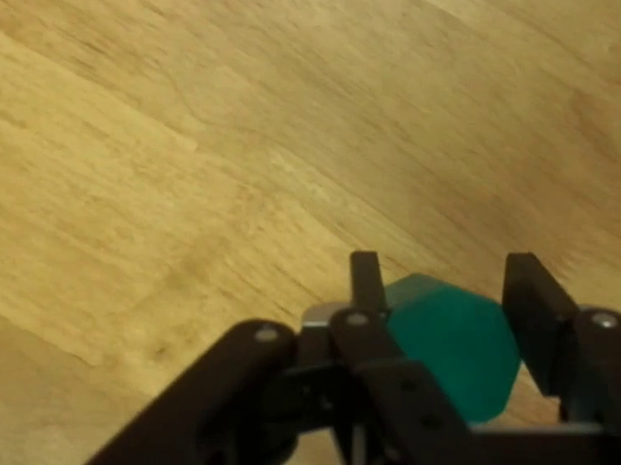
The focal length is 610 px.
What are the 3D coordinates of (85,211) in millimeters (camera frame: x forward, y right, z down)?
(192, -70, -7)

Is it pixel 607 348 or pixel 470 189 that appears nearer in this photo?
pixel 607 348

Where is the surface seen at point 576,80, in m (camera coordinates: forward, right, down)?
(0.194, 0.086, -0.049)

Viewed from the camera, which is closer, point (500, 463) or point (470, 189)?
point (500, 463)

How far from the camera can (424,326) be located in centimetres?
15.3

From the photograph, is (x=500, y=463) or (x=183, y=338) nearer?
(x=500, y=463)

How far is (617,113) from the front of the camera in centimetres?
19.4

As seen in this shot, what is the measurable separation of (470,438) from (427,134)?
0.126 m

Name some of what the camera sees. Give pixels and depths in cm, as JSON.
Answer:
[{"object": "green block", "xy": [457, 341], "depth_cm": 15.3}]

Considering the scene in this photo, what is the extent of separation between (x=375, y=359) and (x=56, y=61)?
0.475 feet

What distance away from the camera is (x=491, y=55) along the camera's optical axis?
19.3 centimetres

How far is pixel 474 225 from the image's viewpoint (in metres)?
0.194

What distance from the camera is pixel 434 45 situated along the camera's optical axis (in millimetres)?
193

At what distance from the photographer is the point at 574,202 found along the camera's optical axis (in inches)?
7.65

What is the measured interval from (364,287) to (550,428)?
0.057 m

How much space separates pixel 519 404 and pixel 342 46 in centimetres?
12.8

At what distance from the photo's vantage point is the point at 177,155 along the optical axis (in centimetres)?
19.2

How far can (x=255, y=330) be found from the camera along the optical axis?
4.68 inches
